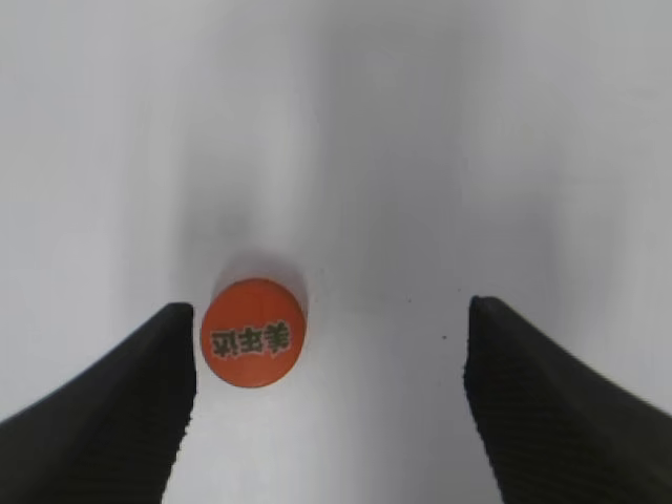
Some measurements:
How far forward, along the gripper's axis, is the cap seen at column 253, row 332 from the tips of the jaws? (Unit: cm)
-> 1.4 cm
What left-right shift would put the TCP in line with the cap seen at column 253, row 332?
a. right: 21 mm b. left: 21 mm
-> b. left: 21 mm
